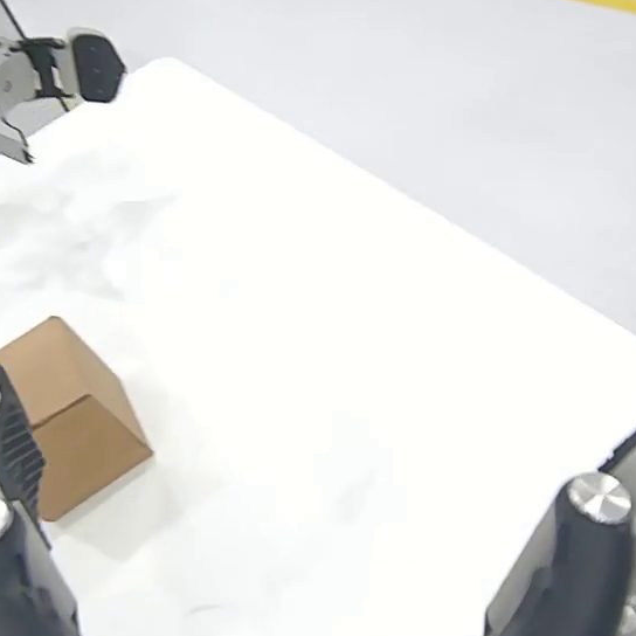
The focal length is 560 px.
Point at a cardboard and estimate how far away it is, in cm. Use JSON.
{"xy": [80, 412], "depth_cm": 32.2}
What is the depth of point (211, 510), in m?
0.340
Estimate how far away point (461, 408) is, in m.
0.338
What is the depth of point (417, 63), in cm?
177.3
